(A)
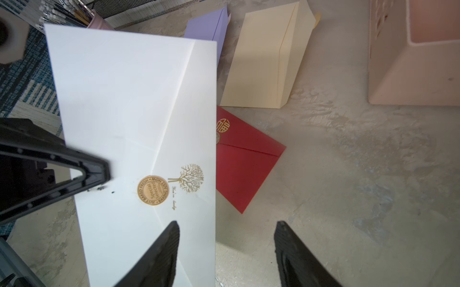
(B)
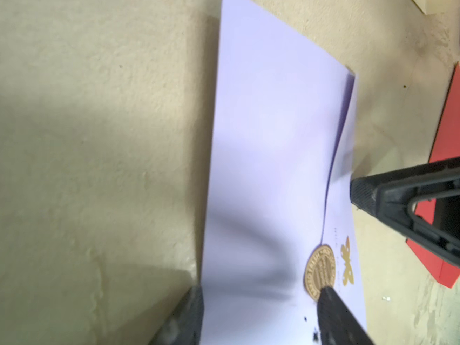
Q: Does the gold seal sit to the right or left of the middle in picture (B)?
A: right
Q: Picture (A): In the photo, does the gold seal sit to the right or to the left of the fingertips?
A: left
